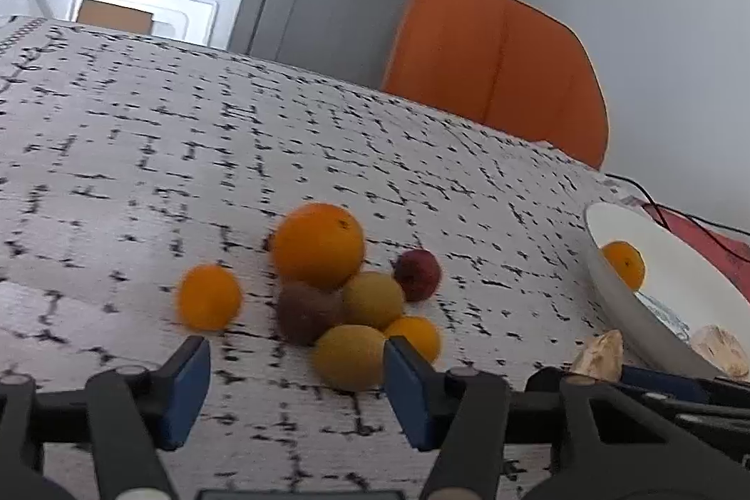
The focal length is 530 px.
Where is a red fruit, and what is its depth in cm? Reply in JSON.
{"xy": [417, 272], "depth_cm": 24.9}
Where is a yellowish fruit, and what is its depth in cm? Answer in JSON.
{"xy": [207, 297], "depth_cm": 19.1}
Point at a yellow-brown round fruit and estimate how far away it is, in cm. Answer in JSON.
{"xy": [349, 351], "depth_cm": 18.7}
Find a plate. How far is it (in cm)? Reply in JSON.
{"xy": [686, 294], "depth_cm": 35.7}
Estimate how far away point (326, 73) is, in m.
1.745
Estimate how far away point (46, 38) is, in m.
0.394
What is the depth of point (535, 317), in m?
0.277
